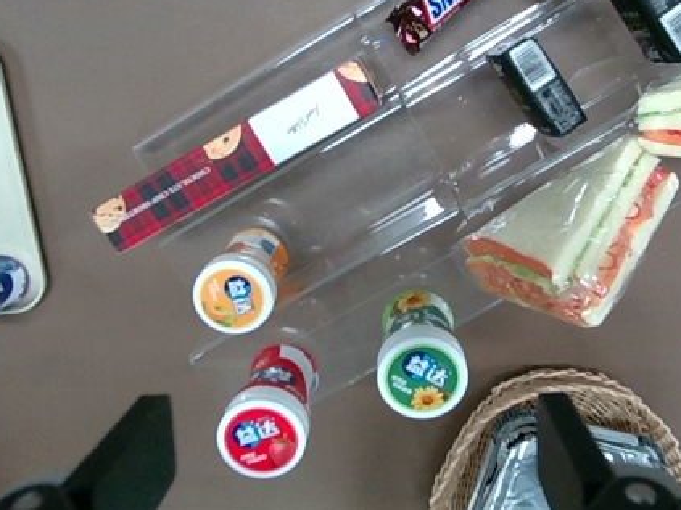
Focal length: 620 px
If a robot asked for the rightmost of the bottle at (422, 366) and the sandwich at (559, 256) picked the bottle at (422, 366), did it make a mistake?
yes

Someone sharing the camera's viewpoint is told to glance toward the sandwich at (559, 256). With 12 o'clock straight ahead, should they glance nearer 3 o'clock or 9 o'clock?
3 o'clock

